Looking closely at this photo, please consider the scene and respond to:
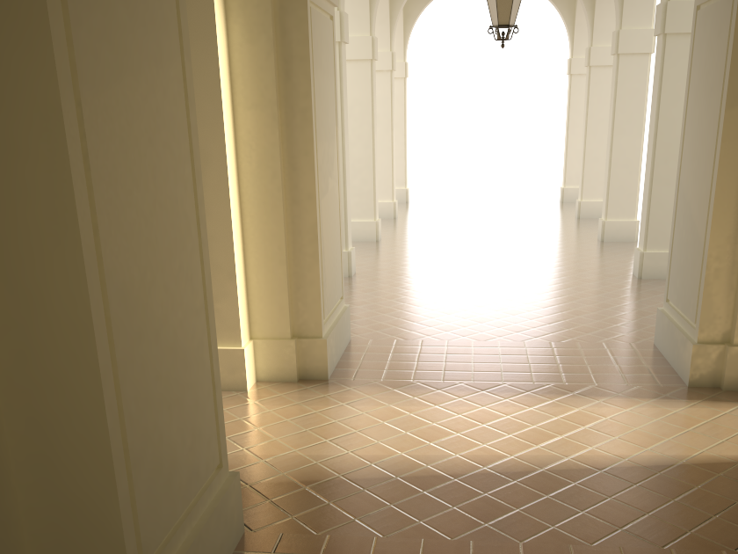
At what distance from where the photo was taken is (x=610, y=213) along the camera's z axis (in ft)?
52.0

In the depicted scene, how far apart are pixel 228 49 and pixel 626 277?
7742mm

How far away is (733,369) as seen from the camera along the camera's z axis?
7052 millimetres

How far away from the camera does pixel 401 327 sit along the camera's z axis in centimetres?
961

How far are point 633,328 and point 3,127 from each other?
796cm

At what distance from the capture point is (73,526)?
3.23m

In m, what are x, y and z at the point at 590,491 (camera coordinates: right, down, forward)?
(1.55, 1.48, 5.18)

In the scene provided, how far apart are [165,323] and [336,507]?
2007mm

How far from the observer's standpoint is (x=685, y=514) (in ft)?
15.8

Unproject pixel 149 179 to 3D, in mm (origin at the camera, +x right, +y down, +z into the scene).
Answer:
(-992, -431, 3612)

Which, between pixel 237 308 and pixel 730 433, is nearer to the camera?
pixel 730 433

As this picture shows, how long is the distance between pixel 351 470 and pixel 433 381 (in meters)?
2.15

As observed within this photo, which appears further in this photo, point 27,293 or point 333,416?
point 333,416

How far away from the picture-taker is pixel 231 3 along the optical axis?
7065 millimetres

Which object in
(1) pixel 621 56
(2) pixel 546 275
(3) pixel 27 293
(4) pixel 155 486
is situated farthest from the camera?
(1) pixel 621 56

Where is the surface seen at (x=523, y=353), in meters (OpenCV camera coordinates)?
(1.70, 0.84, 8.40)

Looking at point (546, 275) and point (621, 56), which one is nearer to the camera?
point (546, 275)

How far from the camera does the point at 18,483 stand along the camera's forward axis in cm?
322

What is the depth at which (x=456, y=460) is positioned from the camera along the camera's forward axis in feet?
18.8

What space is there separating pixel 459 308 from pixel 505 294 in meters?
1.12

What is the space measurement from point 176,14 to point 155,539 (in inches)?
99.9

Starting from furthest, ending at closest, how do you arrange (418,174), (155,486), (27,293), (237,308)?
1. (418,174)
2. (237,308)
3. (155,486)
4. (27,293)

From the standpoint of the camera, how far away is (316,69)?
7.46 m
